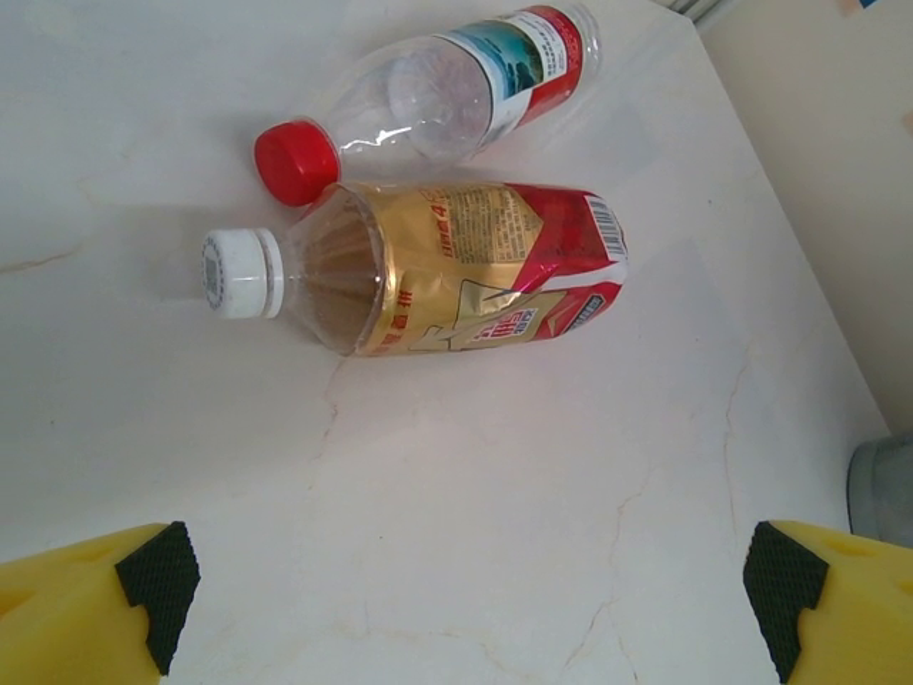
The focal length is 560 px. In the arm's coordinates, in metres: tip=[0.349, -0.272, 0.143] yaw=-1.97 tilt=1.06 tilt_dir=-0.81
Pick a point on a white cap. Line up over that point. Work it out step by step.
White cap: pixel (243, 260)
Spot straight below the gripper: (252, 591)
Offset right in the image ≈ -0.031 m
Offset up in the image ≈ 0.092 m
Image right, in the arm's axes = (cos(yaw), sin(yaw)) = (cos(-1.97), sin(-1.97)) = (-0.389, -0.921)
Image up, in the arm's axes = (-sin(yaw), cos(yaw)) = (0.921, -0.389)
Move = offset right * image right + offset up * image up = -0.031 * (-0.389, -0.921) + 0.092 * (0.921, -0.389) = (0.097, -0.007) m
Target = tip + move = (0.349, -0.272) + (0.097, -0.007) = (0.446, -0.279) m
Distance to move = sqrt(0.097^2 + (-0.007)^2) = 0.097 m
Lined up before the move (within 0.02 m)? 0.097 >= 0.02, so no
